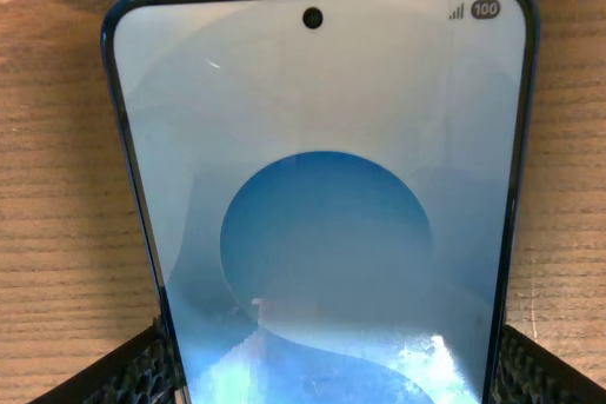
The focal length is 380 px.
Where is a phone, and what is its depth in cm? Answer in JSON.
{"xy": [324, 116], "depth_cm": 7.3}
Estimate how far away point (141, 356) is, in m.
0.078
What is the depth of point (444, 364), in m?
0.089
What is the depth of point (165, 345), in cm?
8.8
